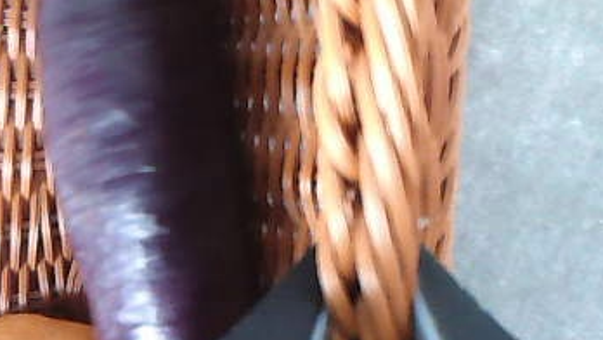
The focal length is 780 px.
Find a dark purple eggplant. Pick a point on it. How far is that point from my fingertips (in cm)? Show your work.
Where the fingertips would meet: at (377, 255), depth: about 13.4 cm
Dark purple eggplant: at (142, 141), depth: about 18.4 cm
Forward = object depth - fingertip depth = 18.4 - 13.4 = 5.0 cm
Right of the fingertips: about -5.5 cm
Down from the fingertips: about -1.7 cm
Straight-line distance = sqrt(forward^2 + right^2 + down^2) = sqrt(5.0^2 + (-5.5)^2 + (-1.7)^2) = 7.6 cm
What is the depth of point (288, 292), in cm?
10.8
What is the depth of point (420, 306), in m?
0.11
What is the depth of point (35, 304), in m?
0.24
